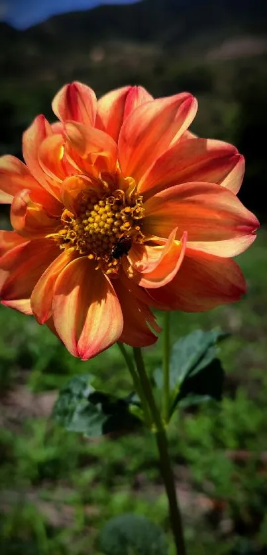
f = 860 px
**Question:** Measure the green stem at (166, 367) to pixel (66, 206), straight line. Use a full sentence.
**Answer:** The 3D distance between the green stem at (166, 367) and pixel (66, 206) comes to 84 mm.

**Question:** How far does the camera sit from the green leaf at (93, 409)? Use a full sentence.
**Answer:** From the viewpoint of this photo, the green leaf at (93, 409) is 378 mm away.

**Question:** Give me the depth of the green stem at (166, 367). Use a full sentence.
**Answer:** The estimated depth of the green stem at (166, 367) from the camera is 359 mm.

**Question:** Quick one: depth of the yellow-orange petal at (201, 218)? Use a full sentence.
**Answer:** The estimated depth of the yellow-orange petal at (201, 218) from the camera is 309 mm.

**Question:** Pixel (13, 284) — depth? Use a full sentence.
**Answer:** From where the picture was taken, pixel (13, 284) is about 319 mm away.

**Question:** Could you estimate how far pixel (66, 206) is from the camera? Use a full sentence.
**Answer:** The camera depth at pixel (66, 206) is 322 mm.

